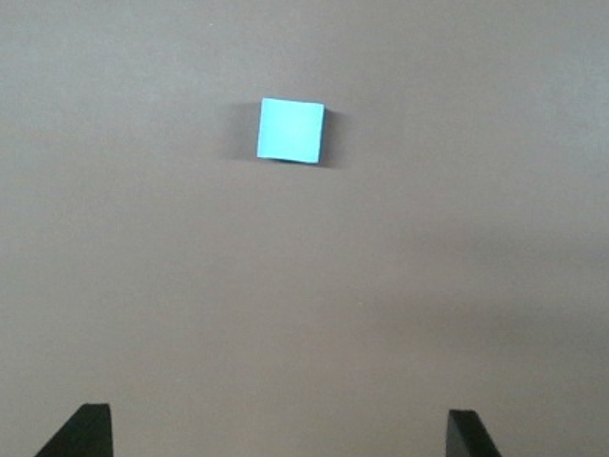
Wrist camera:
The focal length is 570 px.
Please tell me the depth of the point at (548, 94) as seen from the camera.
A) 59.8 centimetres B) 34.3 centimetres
A) 59.8 centimetres

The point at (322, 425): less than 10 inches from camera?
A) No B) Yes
A) No

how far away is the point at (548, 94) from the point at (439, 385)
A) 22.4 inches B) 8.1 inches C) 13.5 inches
C) 13.5 inches

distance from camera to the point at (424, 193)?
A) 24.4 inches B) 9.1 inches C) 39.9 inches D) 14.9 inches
A) 24.4 inches

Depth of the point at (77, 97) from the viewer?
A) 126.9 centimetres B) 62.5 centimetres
B) 62.5 centimetres

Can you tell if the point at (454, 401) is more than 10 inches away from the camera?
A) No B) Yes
B) Yes

